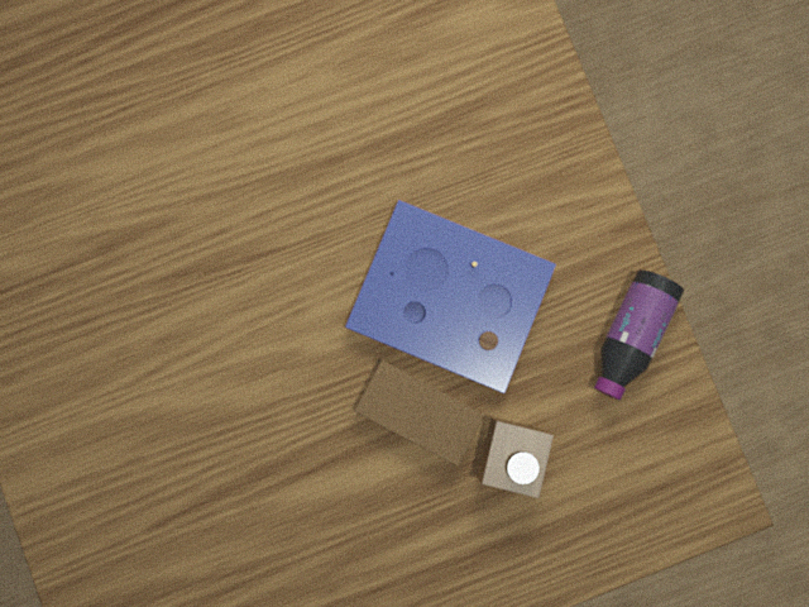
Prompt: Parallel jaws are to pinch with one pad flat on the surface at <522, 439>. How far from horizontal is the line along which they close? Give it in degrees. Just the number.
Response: 90

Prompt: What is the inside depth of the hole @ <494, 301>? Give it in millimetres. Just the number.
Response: 5

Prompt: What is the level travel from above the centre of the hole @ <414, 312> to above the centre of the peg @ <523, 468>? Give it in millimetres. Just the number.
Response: 191

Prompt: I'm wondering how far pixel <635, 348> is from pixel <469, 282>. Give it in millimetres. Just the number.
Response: 184

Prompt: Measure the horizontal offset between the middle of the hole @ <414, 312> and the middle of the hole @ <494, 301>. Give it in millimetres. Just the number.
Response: 86

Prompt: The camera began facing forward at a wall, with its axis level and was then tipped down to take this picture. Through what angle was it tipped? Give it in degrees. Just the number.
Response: 85

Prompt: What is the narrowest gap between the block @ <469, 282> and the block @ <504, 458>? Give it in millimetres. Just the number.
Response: 29

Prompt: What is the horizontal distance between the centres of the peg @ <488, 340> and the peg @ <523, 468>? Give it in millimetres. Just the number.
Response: 131

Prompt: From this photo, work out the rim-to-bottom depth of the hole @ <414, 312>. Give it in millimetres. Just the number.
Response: 13

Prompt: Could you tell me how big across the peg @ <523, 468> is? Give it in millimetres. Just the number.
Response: 30

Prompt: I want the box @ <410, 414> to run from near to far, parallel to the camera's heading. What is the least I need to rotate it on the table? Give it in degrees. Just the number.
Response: 62

